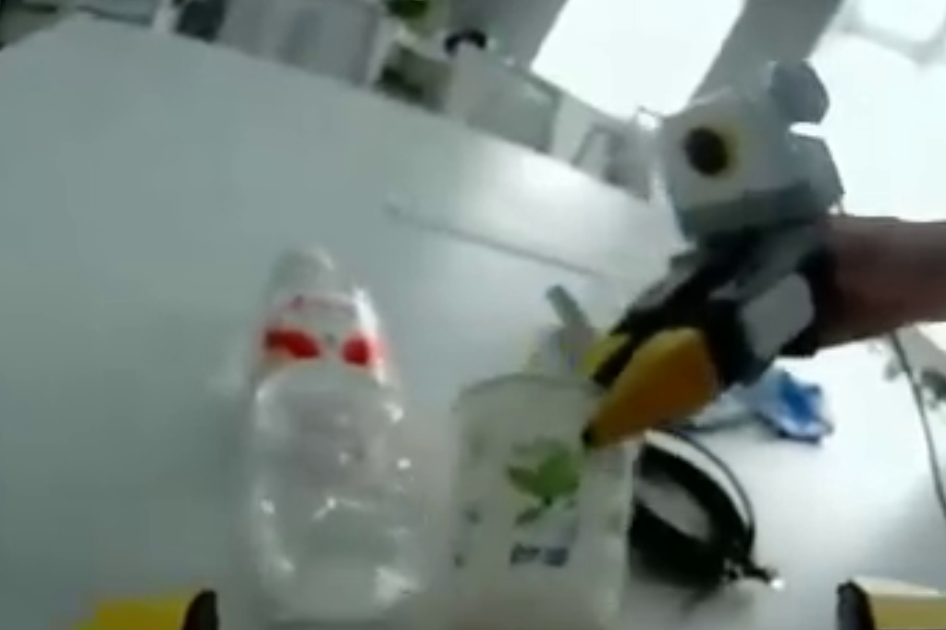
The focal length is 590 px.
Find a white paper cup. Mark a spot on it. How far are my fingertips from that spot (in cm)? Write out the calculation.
Where the fingertips would meet: at (500, 573), depth ~ 12.4 cm
White paper cup: at (539, 514), depth ~ 17.7 cm
Forward = object depth - fingertip depth = 17.7 - 12.4 = 5.3 cm
Right of the fingertips ~ 1.1 cm
Down from the fingertips ~ 0.1 cm
Straight-line distance = sqrt(forward**2 + right**2 + down**2) = sqrt(5.3**2 + 1.1**2 + 0.1**2) = 5.4 cm
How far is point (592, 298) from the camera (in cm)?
56.3
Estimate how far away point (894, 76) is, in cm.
216.4
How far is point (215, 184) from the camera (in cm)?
38.1
